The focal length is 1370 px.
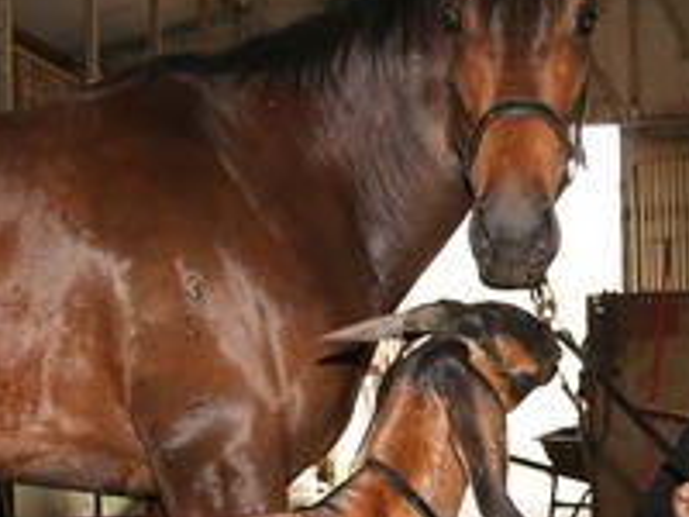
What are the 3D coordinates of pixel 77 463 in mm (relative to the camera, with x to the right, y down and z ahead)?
(-558, 440, 3009)

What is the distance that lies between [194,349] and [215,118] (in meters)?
0.60

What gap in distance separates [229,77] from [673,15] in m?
13.0

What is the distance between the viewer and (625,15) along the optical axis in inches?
612

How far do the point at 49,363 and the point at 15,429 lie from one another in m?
0.16

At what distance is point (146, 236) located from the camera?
2.94 meters

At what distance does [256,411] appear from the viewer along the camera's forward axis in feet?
9.15

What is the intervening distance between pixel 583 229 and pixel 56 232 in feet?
42.7

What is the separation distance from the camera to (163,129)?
3129 mm

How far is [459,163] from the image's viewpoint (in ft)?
10.1

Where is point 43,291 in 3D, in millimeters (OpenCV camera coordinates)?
(-612, 74, 2973)

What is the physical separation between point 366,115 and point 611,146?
41.7 feet

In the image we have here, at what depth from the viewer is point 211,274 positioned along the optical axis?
2.89m

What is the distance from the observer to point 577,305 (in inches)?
643

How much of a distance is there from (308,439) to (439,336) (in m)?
0.76

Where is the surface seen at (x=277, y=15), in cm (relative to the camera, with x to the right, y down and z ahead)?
(-69, -269, 1591)

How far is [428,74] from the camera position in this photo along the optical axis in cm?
311

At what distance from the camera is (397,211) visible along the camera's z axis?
10.2ft
